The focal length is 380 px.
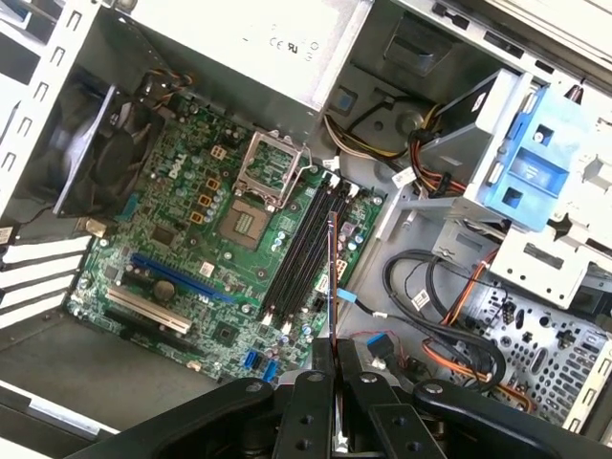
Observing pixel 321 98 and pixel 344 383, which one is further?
pixel 321 98

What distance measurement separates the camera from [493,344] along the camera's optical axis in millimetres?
341

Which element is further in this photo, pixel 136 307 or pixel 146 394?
pixel 136 307

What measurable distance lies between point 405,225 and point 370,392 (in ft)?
1.011

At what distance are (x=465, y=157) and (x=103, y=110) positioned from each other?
262mm

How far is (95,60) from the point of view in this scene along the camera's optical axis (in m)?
0.231

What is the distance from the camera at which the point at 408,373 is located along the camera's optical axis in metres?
0.345

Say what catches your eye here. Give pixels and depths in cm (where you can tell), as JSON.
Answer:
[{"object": "blue bracket", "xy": [531, 163], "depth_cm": 23.8}, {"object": "ram", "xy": [332, 277]}]

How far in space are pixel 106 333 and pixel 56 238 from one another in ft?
0.394

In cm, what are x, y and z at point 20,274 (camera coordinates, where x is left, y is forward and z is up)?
(21.9, 28.6, -3.2)

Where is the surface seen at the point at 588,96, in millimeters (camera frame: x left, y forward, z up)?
(-178, 235, 87)

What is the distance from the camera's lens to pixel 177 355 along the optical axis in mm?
385

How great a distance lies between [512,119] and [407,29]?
0.087m

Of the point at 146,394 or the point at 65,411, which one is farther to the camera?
the point at 146,394

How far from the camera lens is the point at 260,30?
231mm

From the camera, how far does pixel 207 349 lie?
38.6 centimetres

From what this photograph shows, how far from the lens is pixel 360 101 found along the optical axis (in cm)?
38.7

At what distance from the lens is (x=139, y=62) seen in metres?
0.281
